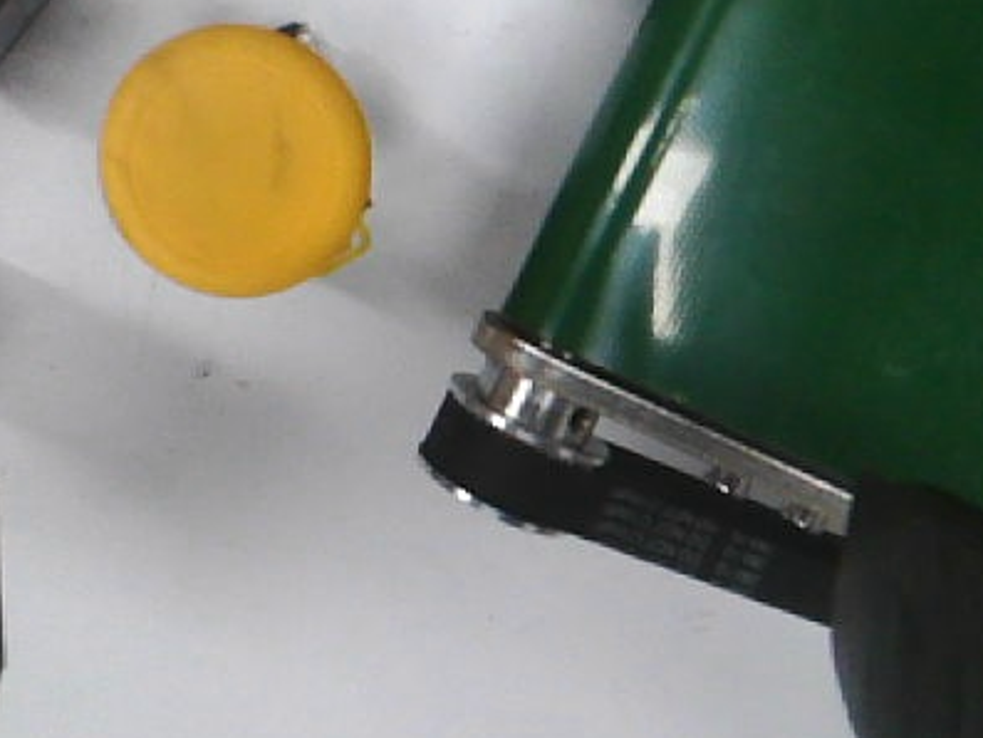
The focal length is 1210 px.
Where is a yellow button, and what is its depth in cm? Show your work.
Location: (236, 139)
Edges: (236, 26), (236, 295)
Size in pixels = 295 - 26 = 269 px
True size: about 3.8 cm
Depth = focal length * true size / size in pixels = 1210 * 3.8 / 269 = 17.1 cm
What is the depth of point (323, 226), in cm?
17.3
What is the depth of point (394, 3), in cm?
24.0
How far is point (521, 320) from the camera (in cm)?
18.6
